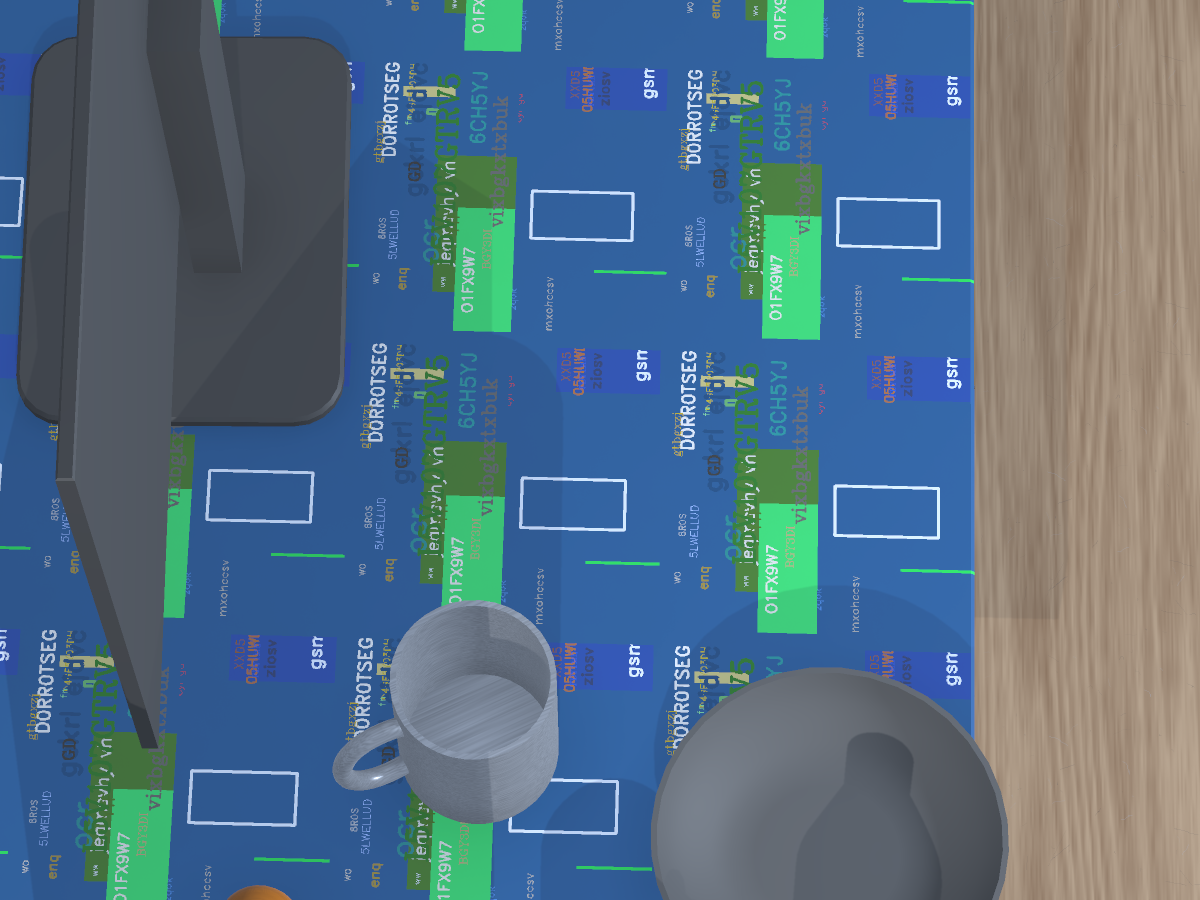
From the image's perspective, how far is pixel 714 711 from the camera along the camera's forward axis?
7.594ft

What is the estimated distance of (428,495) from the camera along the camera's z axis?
239.4 centimetres

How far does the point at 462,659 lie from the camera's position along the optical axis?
2.330 m

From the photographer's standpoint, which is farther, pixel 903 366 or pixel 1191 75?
pixel 1191 75

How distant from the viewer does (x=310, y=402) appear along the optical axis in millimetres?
2401

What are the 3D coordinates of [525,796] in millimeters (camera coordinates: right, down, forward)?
(-37, 173, 2315)

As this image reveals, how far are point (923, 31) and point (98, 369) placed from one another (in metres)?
0.658

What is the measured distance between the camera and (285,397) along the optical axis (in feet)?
7.881

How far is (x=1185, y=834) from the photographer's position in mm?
3065

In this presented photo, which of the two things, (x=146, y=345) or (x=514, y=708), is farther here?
(x=514, y=708)

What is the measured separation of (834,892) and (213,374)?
420mm

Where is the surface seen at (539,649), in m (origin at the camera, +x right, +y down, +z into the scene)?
(-0.029, 0.097, 2.260)

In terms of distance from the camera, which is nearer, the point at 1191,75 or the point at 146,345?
the point at 146,345

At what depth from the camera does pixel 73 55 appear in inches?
97.26

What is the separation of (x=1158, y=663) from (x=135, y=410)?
113.8 centimetres

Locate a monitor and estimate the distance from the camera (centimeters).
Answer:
(174, 273), 233.4 centimeters

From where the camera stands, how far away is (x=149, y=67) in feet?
7.231

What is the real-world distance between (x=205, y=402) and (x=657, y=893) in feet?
1.143
